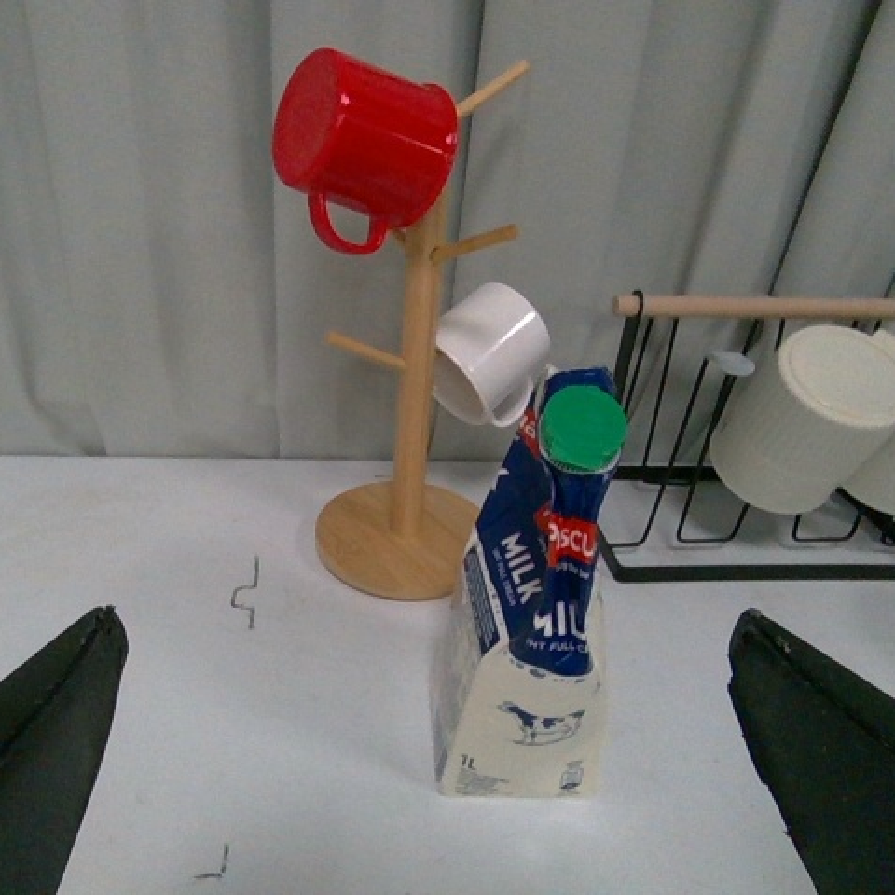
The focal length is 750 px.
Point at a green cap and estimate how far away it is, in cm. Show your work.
Position in the image: (582, 427)
Edges: (541, 427), (625, 427)
Apparent size = 625 − 541 = 84 px
Physical size ≈ 3.0 cm
Distance from the camera = focal length × physical size ÷ apparent size = 750 × 3.0 ÷ 84 = 26.8 cm
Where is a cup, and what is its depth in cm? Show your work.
Position in the image: (364, 140)
Edges: (327, 244), (387, 72)
Apparent size = √((387 − 327)² + (244 − 72)²) = 182 px
Physical size ≈ 8.5 cm
Distance from the camera = focal length × physical size ÷ apparent size = 750 × 8.5 ÷ 182 = 35.0 cm
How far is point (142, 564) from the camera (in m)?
0.512
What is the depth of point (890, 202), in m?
0.488
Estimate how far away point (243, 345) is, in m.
0.550
